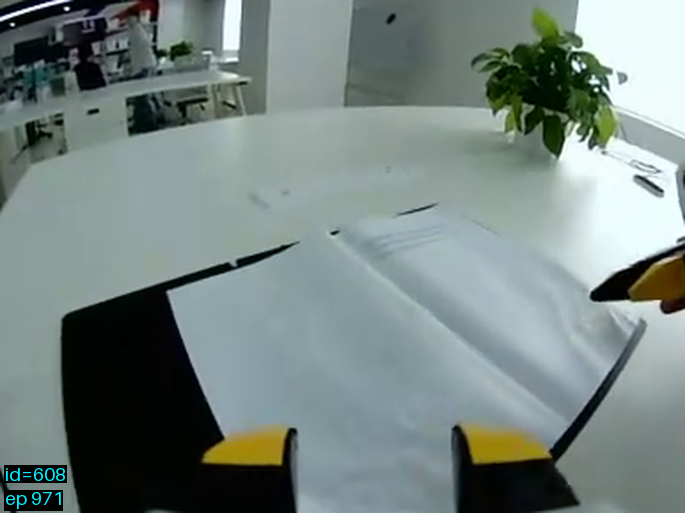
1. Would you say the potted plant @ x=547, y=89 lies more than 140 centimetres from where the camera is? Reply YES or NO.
NO.
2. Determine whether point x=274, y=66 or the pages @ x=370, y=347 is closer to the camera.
The pages @ x=370, y=347.
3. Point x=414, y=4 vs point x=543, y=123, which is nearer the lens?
Point x=543, y=123.
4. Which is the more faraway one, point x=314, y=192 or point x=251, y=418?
Point x=314, y=192.
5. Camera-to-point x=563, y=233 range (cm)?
46.2 centimetres.
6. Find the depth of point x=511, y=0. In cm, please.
205.6 centimetres.
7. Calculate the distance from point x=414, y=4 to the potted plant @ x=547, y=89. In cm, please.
271.9 centimetres.
